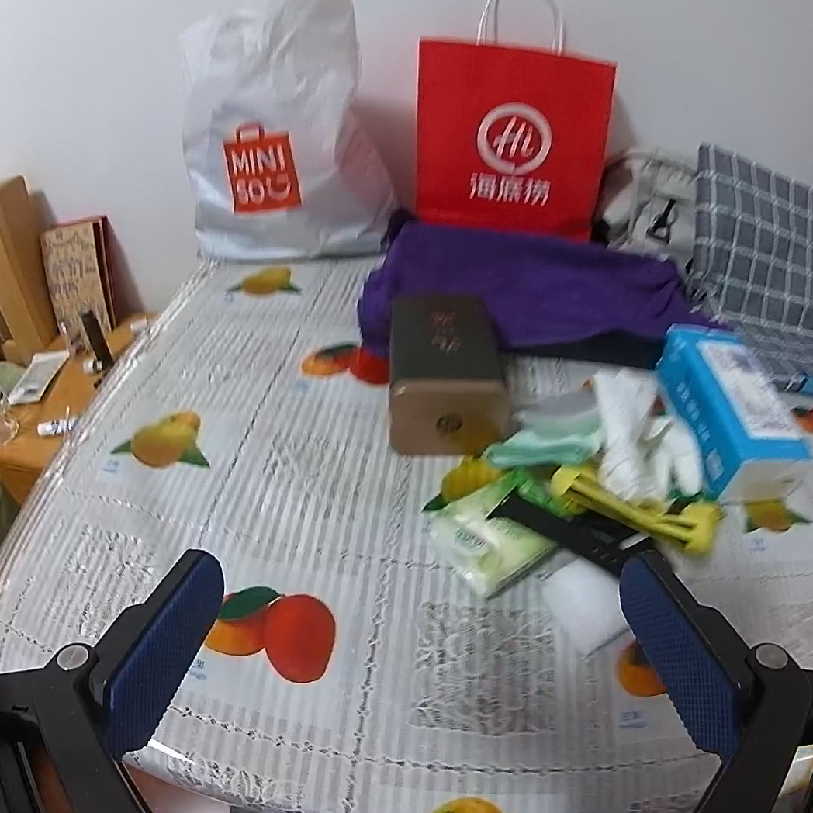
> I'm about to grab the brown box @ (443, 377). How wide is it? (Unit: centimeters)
About 7.6 cm
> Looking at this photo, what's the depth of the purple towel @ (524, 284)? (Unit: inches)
About 20.4 in
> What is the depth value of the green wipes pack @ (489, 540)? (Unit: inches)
About 10.6 in
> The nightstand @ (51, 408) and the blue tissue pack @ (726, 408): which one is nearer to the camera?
The blue tissue pack
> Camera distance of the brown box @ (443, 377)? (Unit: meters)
About 0.310 m
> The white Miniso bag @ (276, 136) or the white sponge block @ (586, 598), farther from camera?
The white Miniso bag
